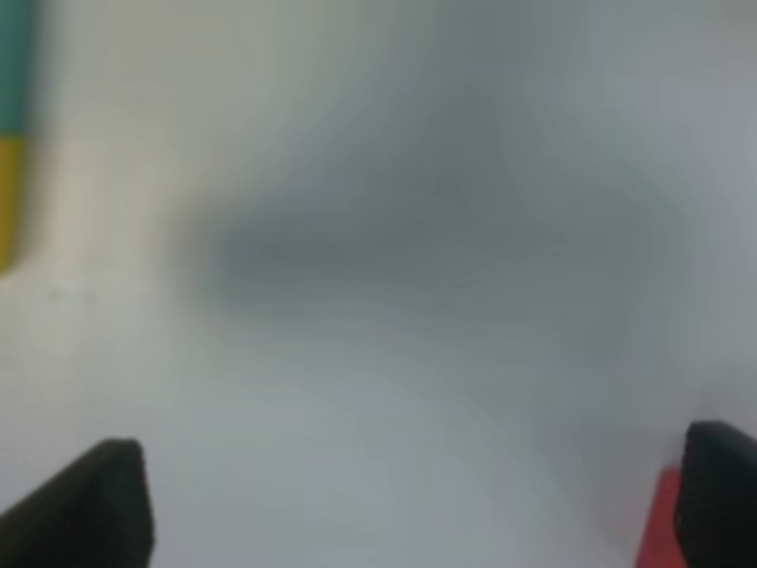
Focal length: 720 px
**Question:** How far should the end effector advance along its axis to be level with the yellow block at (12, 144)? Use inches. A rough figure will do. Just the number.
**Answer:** 4

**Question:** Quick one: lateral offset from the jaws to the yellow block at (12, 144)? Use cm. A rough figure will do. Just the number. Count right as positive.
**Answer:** -10

